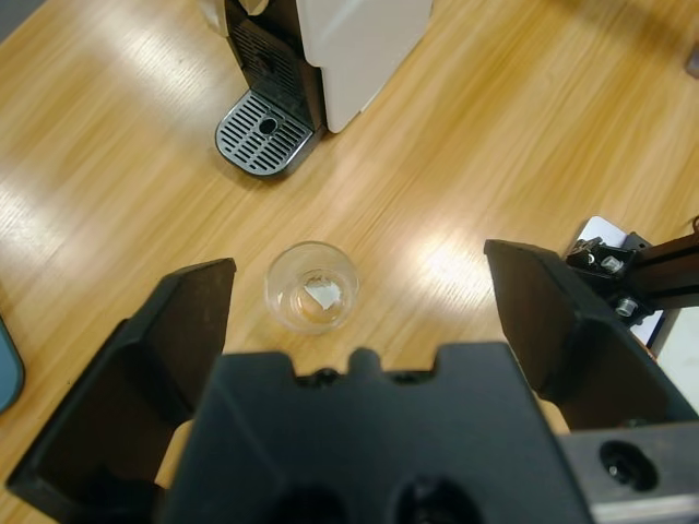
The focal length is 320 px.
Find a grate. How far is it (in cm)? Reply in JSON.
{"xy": [260, 139], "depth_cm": 32.3}
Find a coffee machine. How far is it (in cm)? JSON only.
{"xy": [317, 59], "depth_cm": 24.1}
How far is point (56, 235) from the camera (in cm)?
32.7
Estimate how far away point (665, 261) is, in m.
0.257
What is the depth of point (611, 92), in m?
0.373
